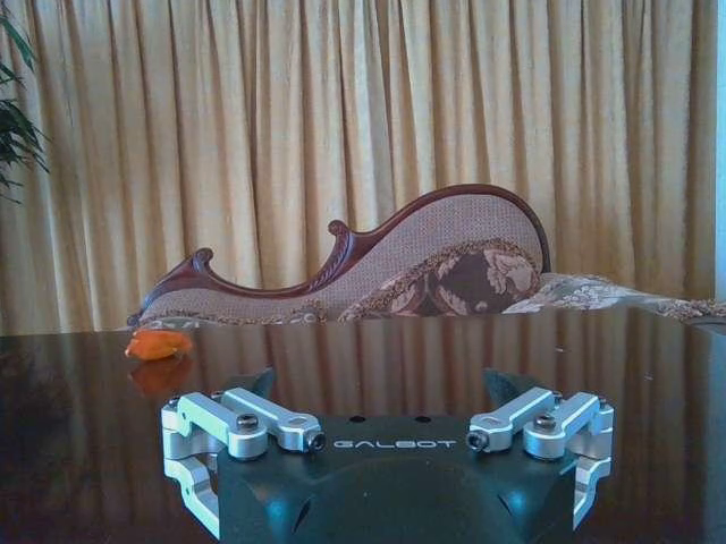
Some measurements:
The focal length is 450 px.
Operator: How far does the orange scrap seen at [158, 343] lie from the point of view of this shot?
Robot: That's 0.45m.
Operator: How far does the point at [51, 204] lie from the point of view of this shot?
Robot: That's 2.34m.
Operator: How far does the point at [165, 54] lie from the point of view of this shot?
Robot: That's 2.26m.
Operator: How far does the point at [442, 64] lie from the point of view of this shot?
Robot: That's 2.21m.
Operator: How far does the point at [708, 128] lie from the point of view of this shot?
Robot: That's 2.13m.
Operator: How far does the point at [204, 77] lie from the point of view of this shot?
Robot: That's 2.27m.
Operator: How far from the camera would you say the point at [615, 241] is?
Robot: Roughly 2.19m.
